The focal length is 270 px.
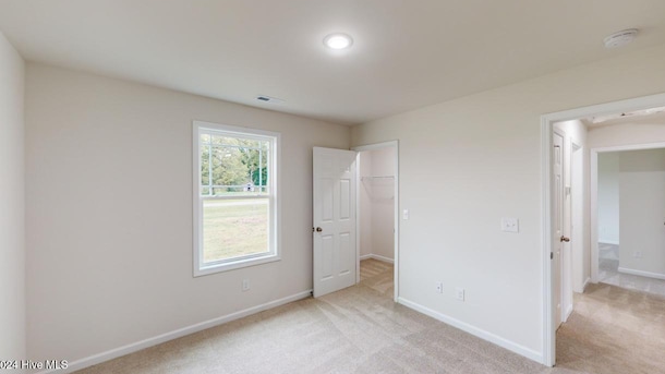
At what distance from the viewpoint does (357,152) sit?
4.37 m

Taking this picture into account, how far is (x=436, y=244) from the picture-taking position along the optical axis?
325cm

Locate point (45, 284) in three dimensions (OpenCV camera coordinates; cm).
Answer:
(-230, 78, 219)

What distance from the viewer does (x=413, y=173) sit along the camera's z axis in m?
3.49

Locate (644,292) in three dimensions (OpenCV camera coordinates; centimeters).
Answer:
(438, 148, 387)

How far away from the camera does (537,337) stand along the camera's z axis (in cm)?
244

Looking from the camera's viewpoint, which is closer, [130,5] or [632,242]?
[130,5]

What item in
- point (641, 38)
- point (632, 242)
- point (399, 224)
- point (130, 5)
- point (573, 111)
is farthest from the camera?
point (632, 242)

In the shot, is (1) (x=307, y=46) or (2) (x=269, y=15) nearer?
(2) (x=269, y=15)

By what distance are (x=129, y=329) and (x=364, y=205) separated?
14.1ft

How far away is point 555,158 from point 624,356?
1856 millimetres

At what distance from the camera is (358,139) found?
169 inches

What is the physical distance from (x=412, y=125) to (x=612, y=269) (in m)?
4.78

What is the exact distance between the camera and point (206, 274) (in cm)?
300

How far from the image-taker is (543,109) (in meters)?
2.41

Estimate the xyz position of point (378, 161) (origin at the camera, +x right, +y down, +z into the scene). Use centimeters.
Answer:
(97, -53, 576)

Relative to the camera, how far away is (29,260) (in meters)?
2.13

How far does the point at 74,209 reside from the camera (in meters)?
2.30

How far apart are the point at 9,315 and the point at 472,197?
3.87 m

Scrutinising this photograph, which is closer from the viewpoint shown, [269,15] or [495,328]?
[269,15]

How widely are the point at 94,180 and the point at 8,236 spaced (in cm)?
70

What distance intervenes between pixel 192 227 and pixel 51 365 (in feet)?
4.79

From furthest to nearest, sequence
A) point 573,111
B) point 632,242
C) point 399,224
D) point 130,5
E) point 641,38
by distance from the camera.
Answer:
1. point 632,242
2. point 399,224
3. point 573,111
4. point 641,38
5. point 130,5
